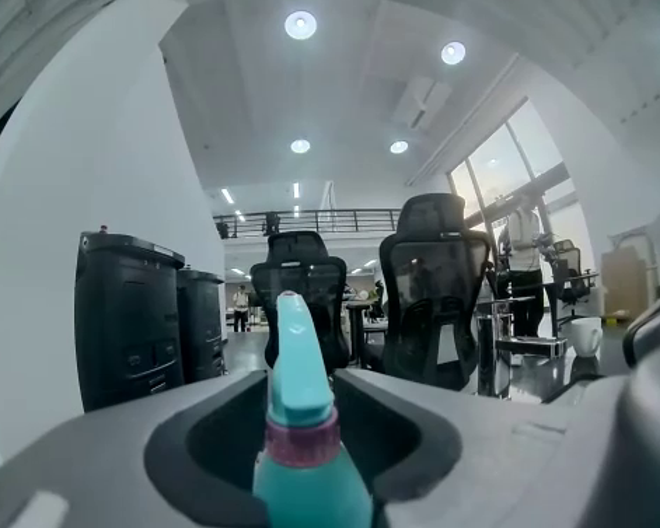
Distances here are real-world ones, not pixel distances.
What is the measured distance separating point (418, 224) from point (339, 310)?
568mm

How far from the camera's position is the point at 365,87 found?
377.8 centimetres

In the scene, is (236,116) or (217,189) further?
(217,189)

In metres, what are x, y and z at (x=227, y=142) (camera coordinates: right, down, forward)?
(-2.627, -3.284, 4.731)

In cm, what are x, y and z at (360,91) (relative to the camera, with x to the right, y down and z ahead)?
(77.3, -371.8, 387.0)

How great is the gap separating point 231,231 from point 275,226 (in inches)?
57.11

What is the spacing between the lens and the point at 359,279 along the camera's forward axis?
21.145 ft

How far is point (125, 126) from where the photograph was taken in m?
0.953

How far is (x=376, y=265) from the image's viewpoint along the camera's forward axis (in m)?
6.464

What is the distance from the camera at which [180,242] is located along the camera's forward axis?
1.895m

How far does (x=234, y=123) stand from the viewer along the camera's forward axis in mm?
4311

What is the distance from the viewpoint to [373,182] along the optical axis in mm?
6254

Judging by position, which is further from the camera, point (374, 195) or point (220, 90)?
point (374, 195)

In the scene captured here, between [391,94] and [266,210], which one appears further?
[266,210]

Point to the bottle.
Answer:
[310, 523]

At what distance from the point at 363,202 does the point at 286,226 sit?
7.897ft

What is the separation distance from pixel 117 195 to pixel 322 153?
533.2cm

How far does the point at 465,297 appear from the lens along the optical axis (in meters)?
0.861
